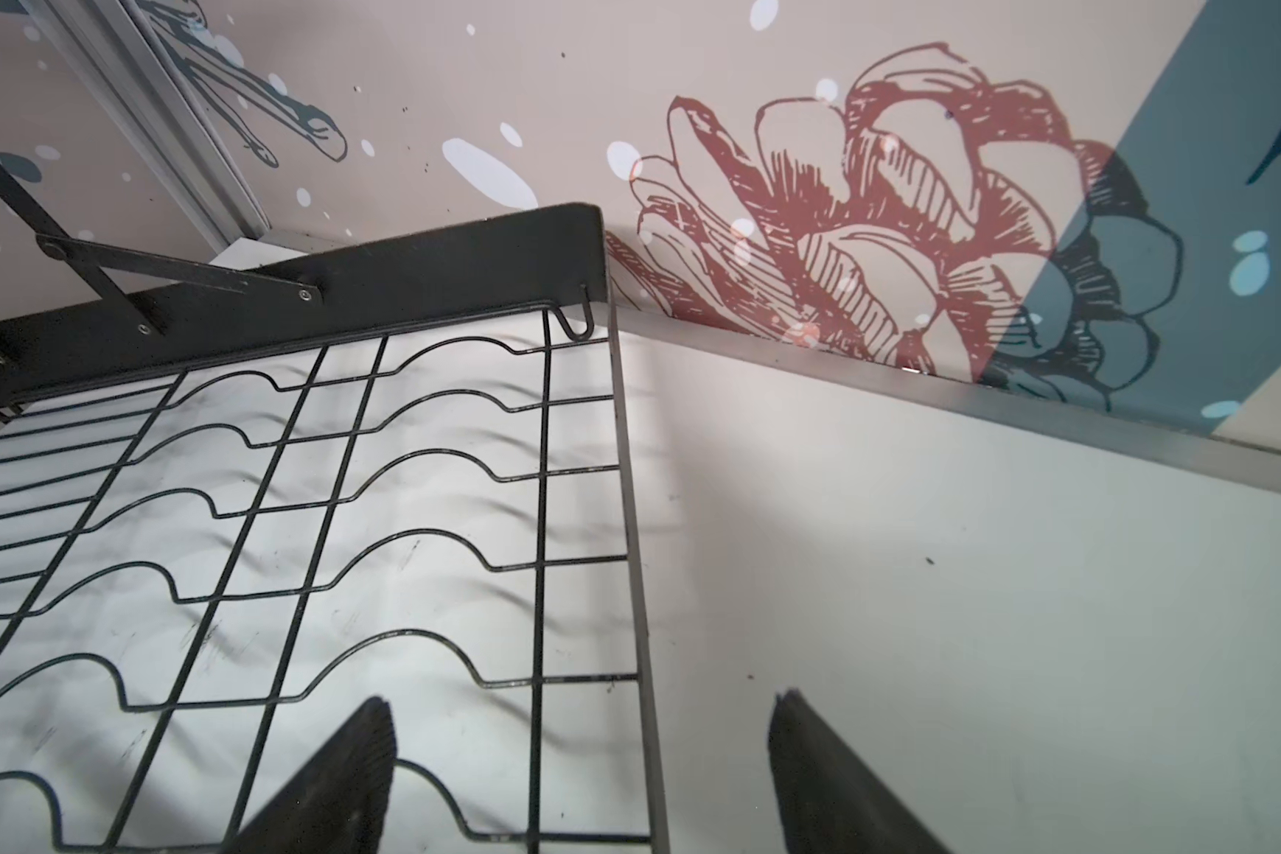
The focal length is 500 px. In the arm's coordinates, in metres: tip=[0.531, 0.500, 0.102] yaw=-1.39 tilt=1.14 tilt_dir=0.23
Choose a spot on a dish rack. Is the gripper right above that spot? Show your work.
Dish rack: at (161, 612)
Where the gripper would land: (606, 775)
Gap right in the image ≈ -0.178 m
Gap up in the image ≈ 0.056 m
Image right, in the arm's axes = (cos(yaw), sin(yaw)) = (cos(-1.39), sin(-1.39)) = (0.180, -0.984)
Image up, in the arm's axes = (-sin(yaw), cos(yaw)) = (0.984, 0.180)
Move = gap right × image right + gap up × image up = -0.178 × (0.180, -0.984) + 0.056 × (0.984, 0.180) = (0.023, 0.185) m
Target = tip + move = (0.531, 0.500) + (0.023, 0.185) = (0.554, 0.685) m
Distance to move = √(0.023² + 0.185²) = 0.186 m
Lined up (within 0.02 m)? 0.186 ≥ 0.02, so no
